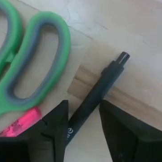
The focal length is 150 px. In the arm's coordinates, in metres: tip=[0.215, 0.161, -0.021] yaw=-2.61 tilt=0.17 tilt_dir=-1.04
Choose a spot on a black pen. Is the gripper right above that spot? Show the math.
Black pen: pixel (100, 92)
Going straight down, the gripper lands at: (85, 106)
Error right in the picture ≈ 0.007 m
Error up in the picture ≈ 0.014 m
Picture right, in the arm's axes = (cos(yaw), sin(yaw)) = (cos(-2.61), sin(-2.61)) = (-0.862, -0.507)
Picture up, in the arm's axes = (-sin(yaw), cos(yaw)) = (0.507, -0.862)
Move = error right · picture right + error up · picture up = 0.007 · (-0.862, -0.507) + 0.014 · (0.507, -0.862) = (0.001, -0.016) m
New position = tip + move = (0.215, 0.161) + (0.001, -0.016) = (0.216, 0.145) m
Distance to move = √(0.001² + (-0.016)²) = 0.016 m
Lined up (within 0.02 m)? 0.016 < 0.02, so yes
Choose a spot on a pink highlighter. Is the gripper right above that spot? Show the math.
Pink highlighter: pixel (19, 127)
Going straight down, the gripper lands at: (85, 106)
Error right in the picture ≈ -0.047 m
Error up in the picture ≈ -0.012 m
Picture right, in the arm's axes = (cos(yaw), sin(yaw)) = (cos(-2.61), sin(-2.61)) = (-0.862, -0.507)
Picture up, in the arm's axes = (-sin(yaw), cos(yaw)) = (0.507, -0.862)
Move = error right · picture right + error up · picture up = -0.047 · (-0.862, -0.507) + (-0.012) · (0.507, -0.862) = (0.034, 0.034) m
New position = tip + move = (0.215, 0.161) + (0.034, 0.034) = (0.249, 0.195) m
Distance to move = √(0.034² + 0.034²) = 0.048 m
Lined up (within 0.02 m)? 0.048 ≥ 0.02, so no
